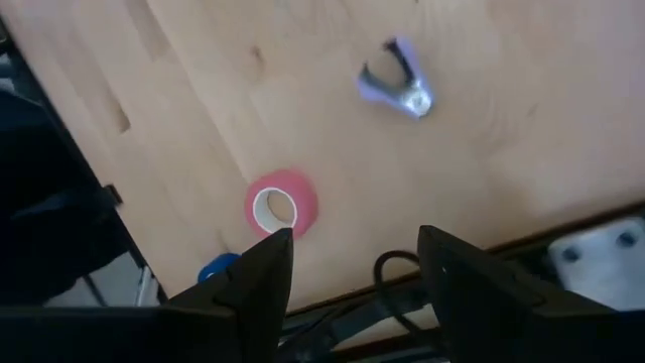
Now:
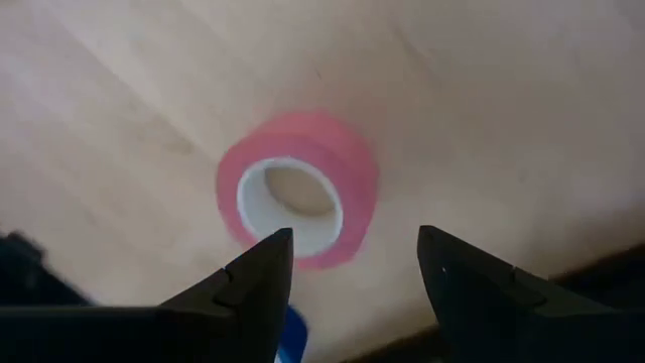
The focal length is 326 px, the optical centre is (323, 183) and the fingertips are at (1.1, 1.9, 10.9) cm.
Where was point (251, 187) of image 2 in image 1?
[260, 200]
